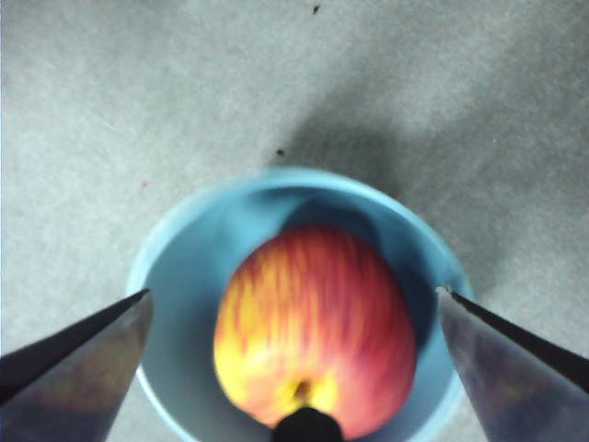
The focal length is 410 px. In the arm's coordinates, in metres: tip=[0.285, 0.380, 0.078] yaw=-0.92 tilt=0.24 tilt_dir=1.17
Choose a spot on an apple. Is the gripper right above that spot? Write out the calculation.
Apple: pixel (314, 331)
Where the gripper would land: (301, 299)
Error right in the picture ~ 0.004 m
Error up in the picture ~ -0.009 m
Picture right, in the arm's axes = (cos(yaw), sin(yaw)) = (cos(-0.92), sin(-0.92)) = (0.606, -0.796)
Picture up, in the arm's axes = (-sin(yaw), cos(yaw)) = (0.796, 0.606)
Move = error right * picture right + error up * picture up = 0.004 * (0.606, -0.796) + (-0.009) * (0.796, 0.606) = (-0.005, -0.009) m
New position = tip + move = (0.285, 0.380) + (-0.005, -0.009) = (0.280, 0.371) m
Distance to move = sqrt((-0.005)**2 + (-0.009)**2) = 0.010 m
Lined up (within 0.02 m)? 0.010 < 0.02, so yes
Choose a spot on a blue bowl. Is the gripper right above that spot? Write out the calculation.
Blue bowl: pixel (187, 261)
Where the gripper would land: (301, 299)
Error right in the picture ~ -0.050 m
Error up in the picture ~ 0.003 m
Picture right, in the arm's axes = (cos(yaw), sin(yaw)) = (cos(-0.92), sin(-0.92)) = (0.606, -0.796)
Picture up, in the arm's axes = (-sin(yaw), cos(yaw)) = (0.796, 0.606)
Move = error right * picture right + error up * picture up = -0.050 * (0.606, -0.796) + 0.003 * (0.796, 0.606) = (-0.028, 0.042) m
New position = tip + move = (0.285, 0.380) + (-0.028, 0.042) = (0.257, 0.422) m
Distance to move = sqrt((-0.028)**2 + 0.042**2) = 0.050 m
Lined up (within 0.02 m)? 0.050 >= 0.02, so no
